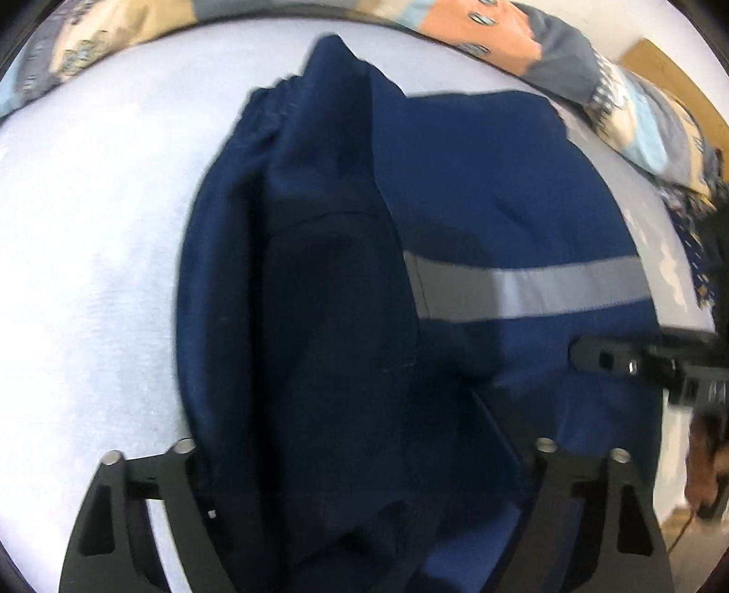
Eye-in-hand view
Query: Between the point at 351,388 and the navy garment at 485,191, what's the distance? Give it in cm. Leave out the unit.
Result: 12.7
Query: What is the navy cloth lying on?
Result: It is lying on a pale, whitish surface.
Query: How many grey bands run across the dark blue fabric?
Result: One
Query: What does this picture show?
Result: A piece of navy fabric with a grey stripe lies folded on a pale surface, with a multicoloured patterned cloth item behind it and black gripper parts in the foreground.
